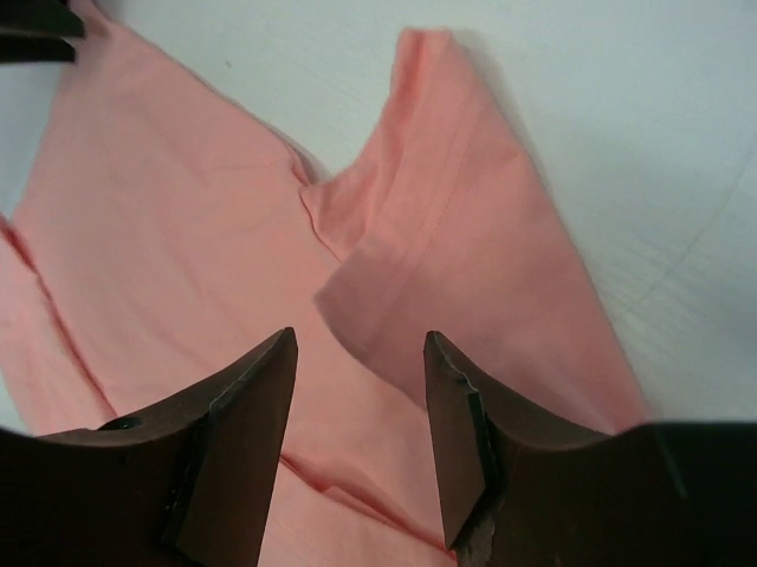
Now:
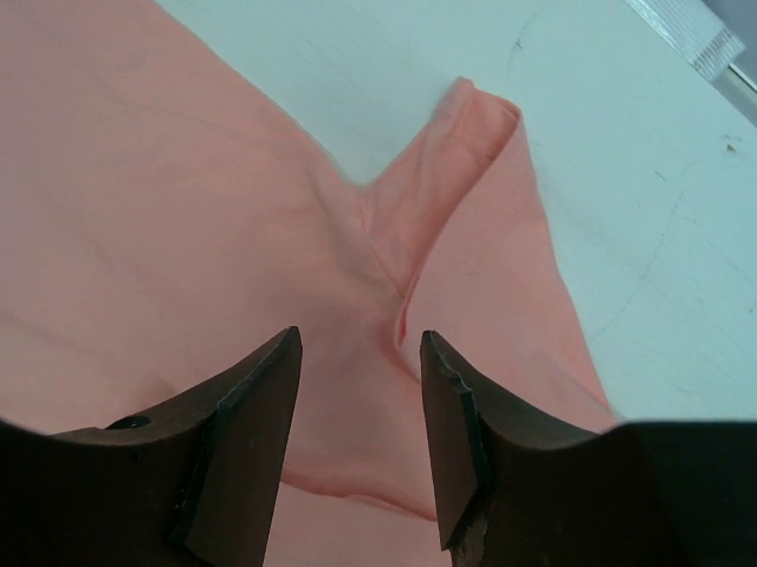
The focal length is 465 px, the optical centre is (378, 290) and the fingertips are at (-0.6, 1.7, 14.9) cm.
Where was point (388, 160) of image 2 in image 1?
[361, 147]
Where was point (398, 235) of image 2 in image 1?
[361, 224]
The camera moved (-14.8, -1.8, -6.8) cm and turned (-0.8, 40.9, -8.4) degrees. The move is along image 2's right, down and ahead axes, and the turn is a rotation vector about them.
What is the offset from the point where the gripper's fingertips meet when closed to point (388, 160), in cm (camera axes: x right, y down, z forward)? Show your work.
Match in image 1: (361, 147)
Lens distortion: small
Without the rotation = (361, 147) rotated by (0.8, -40.9, 8.4) degrees = (-20, 58)
Shift in x = -20 - 388 = -408 px
Pixels from centre = -20 - 378 = -398 px
Depth = (focal length * move right - pixels from centre * move ahead) / shift = (465 * (-14.8) - (-398) * (-6.8)) / (-408) = (-6882 - 2706.4) / (-408) = -9588.4 / (-408) = 23.5 cm
Right of the camera = (x - centre x) * depth / focal length = (388 - 378) * 23.5 / 465 = 0.5 cm
Down from the camera = (y - centre y) * depth / focal length = (160 - 290) * 23.5 / 465 = -6.6 cm
From the fingertips = (right, down, depth) - fingertips = (0.5, -6.6, 23.5) - (-0.6, 1.7, 14.9) = (1.1, -8.3, 8.6) cm
If I closed now, would that point be between the fingertips? no
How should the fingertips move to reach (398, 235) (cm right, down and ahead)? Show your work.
Match in image 1: (361, 224)
Lens distortion: small
Without the rotation = (361, 224) rotated by (0.8, -40.9, 8.4) degrees = (-37, 159)
Shift in x = -37 - 398 = -435 px
Pixels from centre = -37 - 378 = -415 px
Depth = (focal length * move right - pixels from centre * move ahead) / shift = (465 * (-14.8) - (-415) * (-6.8)) / (-435) = (-6882 - 2822) / (-435) = -9704 / (-435) = 22.3 cm
Right of the camera = (x - centre x) * depth / focal length = (398 - 378) * 22.3 / 465 = 1.0 cm
Down from the camera = (y - centre y) * depth / focal length = (235 - 290) * 22.3 / 465 = -2.6 cm
From the fingertips = (right, down, depth) - fingertips = (1.0, -2.6, 22.3) - (-0.6, 1.7, 14.9) = (1.6, -4.3, 7.4) cm
If I closed now, would that point be between the fingertips? no
